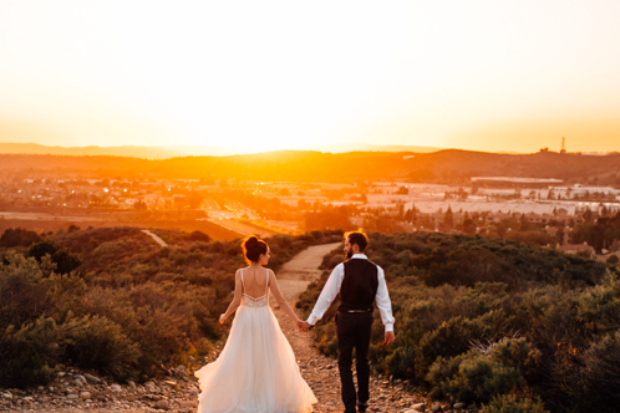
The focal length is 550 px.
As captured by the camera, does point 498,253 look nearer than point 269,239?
Yes

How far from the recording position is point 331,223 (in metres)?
76.6

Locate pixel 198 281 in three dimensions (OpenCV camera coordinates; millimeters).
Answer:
(-4380, 2973, 21445)

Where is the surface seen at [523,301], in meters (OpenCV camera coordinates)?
(3.77, 1.69, 9.73)

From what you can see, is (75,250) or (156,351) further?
(75,250)

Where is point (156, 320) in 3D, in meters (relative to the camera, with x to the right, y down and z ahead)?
(-2.64, 1.96, 9.32)

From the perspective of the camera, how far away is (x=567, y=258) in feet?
115

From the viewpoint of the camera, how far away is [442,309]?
9.85 m

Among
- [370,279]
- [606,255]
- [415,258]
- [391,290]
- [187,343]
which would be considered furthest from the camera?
[606,255]

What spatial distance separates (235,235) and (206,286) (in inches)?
1634

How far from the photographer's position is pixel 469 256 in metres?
23.2

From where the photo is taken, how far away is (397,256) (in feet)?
95.5

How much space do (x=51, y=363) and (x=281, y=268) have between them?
80.0ft

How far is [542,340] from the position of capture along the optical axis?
6472mm

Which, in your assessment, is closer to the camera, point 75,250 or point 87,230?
point 75,250

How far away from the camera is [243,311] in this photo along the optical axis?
6.53 meters

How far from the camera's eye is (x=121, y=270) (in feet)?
88.2

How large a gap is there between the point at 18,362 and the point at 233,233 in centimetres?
5659

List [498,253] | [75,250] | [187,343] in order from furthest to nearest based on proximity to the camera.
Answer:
[75,250] > [498,253] > [187,343]

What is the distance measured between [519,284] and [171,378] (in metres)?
14.2

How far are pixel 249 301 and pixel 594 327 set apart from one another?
4.11 meters

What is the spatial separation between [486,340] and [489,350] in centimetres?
85

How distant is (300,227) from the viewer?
75.7m
